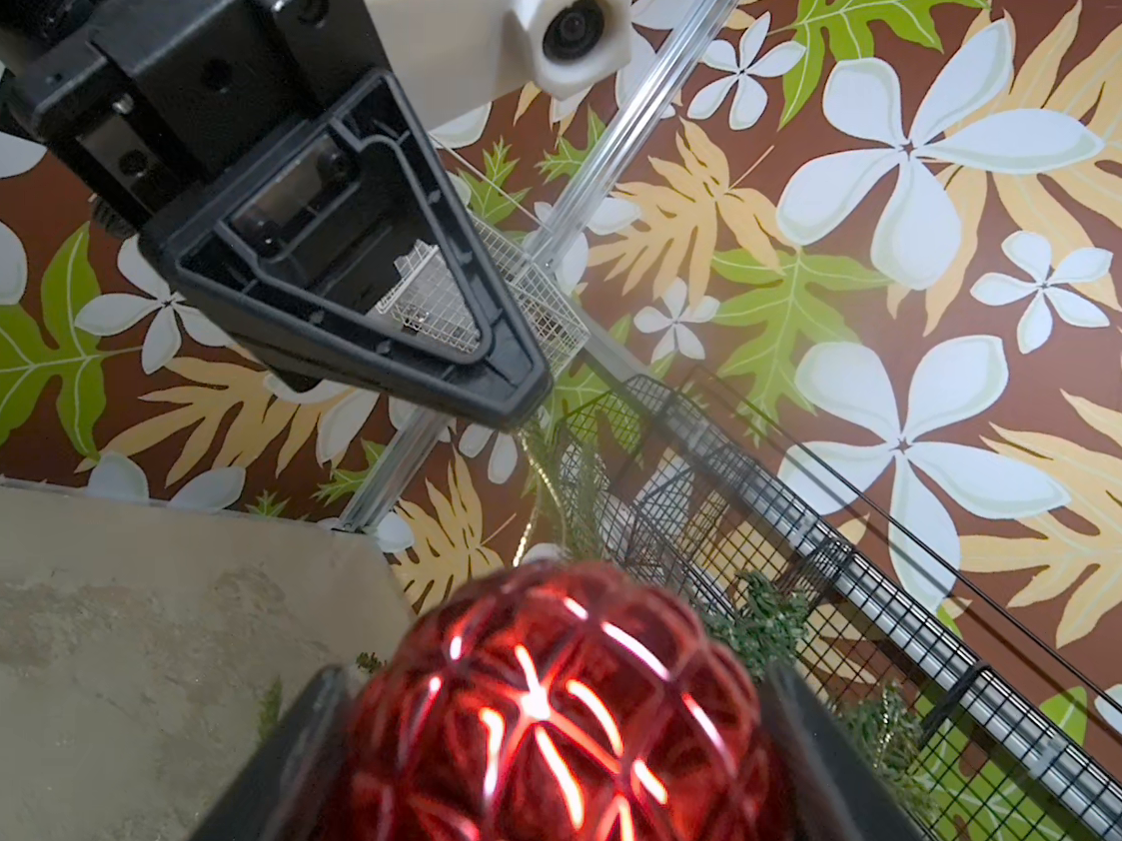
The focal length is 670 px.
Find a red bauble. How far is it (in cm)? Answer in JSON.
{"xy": [562, 780], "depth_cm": 6.4}
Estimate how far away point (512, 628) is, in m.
0.073
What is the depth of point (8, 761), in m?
0.421
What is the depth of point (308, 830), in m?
0.066
